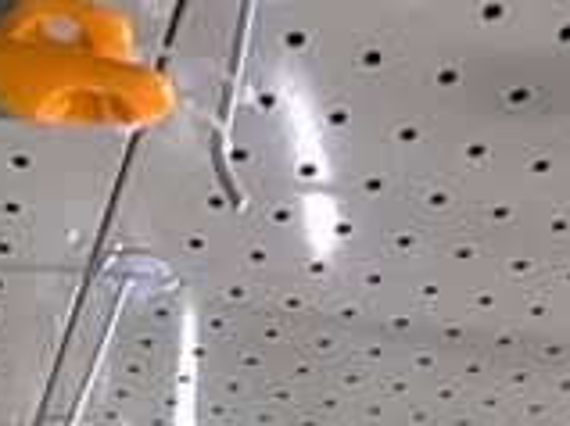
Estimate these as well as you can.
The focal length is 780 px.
**Let me know the depth of the spot at pixel (59, 238). Answer in a sentence.**
I'd estimate 33.7 cm.

**distance camera the spot at pixel (34, 187)
Tell me briefly.**
31.1 cm, roughly.

**Is the spot at pixel (116, 59) further away from the camera than the spot at pixel (51, 277)? Yes or no?**
No

**distance from camera to the spot at pixel (521, 384)? Answer in a sentence.**
Its depth is about 46.3 cm.

**camera to the spot at pixel (492, 255) distance pls
Answer in a sentence.**
The camera is 36.8 cm from the spot at pixel (492, 255).

**From where this photo was taken, how far away is the spot at pixel (26, 291)? Tell me briefly.**
36.5 cm.

**Judging from the image, how far is the spot at pixel (59, 238) from the spot at pixel (26, 291)? Tell me briefly.**
4.6 cm

